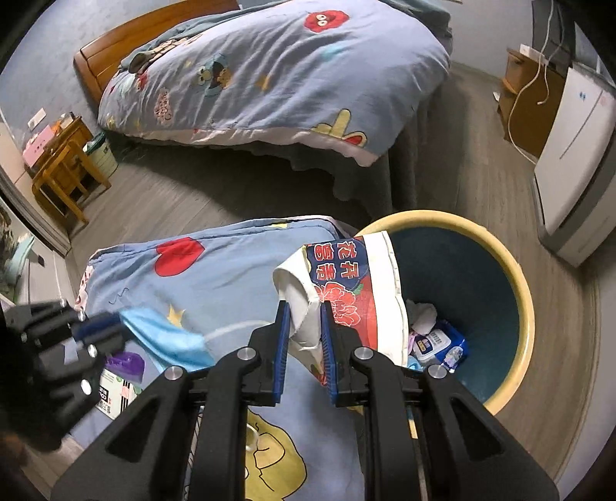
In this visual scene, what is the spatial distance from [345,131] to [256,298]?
0.220 meters

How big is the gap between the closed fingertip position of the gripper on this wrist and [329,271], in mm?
29

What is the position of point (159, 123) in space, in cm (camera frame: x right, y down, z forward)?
(-54.8, -48.4, 67.1)

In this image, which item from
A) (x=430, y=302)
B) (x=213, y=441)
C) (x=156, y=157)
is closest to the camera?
(x=213, y=441)

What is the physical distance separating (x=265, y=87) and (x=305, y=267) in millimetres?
406

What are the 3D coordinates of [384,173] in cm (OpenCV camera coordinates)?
(14.5, -14.4, 39.8)

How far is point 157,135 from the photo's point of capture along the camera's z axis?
2.439 ft

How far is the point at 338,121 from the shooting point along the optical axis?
24.6cm

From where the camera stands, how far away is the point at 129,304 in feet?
0.973

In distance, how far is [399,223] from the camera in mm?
268

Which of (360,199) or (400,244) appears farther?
(360,199)

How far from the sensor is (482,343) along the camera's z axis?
0.253 meters

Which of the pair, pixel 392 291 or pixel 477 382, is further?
pixel 477 382

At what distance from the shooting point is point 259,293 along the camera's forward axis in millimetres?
274

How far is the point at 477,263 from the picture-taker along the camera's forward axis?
0.839 ft

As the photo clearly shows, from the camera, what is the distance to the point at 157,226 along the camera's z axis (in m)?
0.723

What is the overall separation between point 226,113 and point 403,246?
47.6 cm

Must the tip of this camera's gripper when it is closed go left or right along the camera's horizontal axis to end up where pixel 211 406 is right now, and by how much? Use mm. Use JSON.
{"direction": "left", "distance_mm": 27}

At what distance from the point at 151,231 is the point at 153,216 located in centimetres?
8.0

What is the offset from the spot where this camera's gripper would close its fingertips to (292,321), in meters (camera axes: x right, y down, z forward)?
(-0.008, 0.001, -0.004)

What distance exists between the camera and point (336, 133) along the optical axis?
0.831ft

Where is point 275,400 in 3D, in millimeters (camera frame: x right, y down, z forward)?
(-9, 47, 64)

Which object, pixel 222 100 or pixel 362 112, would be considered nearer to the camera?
pixel 362 112

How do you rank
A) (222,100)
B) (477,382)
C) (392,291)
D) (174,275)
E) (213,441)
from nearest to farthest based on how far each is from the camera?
(213,441), (392,291), (477,382), (174,275), (222,100)

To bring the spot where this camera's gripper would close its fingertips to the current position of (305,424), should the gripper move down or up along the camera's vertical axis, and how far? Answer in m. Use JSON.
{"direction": "down", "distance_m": 0.132}

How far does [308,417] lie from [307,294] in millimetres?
161

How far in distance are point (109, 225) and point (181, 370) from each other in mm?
1141
